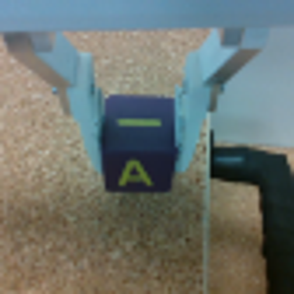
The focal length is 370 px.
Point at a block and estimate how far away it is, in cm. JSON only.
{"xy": [138, 152], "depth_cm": 18.9}
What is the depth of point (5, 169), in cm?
23.2
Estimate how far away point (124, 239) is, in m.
0.197
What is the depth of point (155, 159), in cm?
19.5
